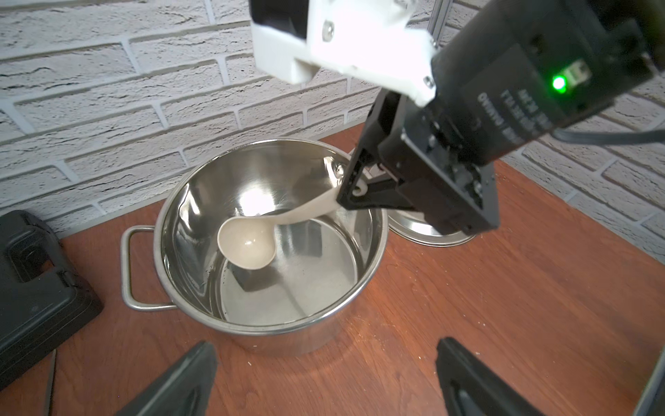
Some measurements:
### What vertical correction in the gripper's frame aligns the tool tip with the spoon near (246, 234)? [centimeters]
8.1 centimeters down

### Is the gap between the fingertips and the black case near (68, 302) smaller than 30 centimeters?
no

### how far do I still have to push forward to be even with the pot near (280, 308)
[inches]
approx. 7.9 inches

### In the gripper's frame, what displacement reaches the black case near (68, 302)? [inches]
13.7 inches left, 6.0 inches down and 6.5 inches forward

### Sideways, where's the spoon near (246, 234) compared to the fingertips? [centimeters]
11.2 centimeters left

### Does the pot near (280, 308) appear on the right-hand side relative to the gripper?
no

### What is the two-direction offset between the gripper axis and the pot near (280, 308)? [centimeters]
7.3 centimeters left and 19.9 centimeters down

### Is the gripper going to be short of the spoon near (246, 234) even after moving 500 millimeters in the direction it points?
no

